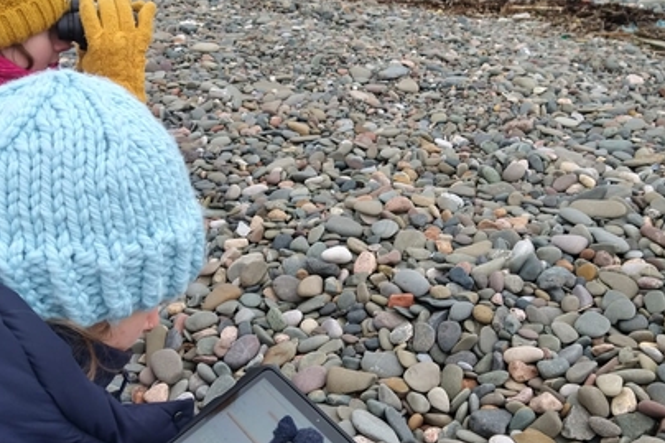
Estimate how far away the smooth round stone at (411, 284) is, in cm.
257.7
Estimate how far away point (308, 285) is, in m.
2.658
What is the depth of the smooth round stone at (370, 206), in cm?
306.4
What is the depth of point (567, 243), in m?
2.765
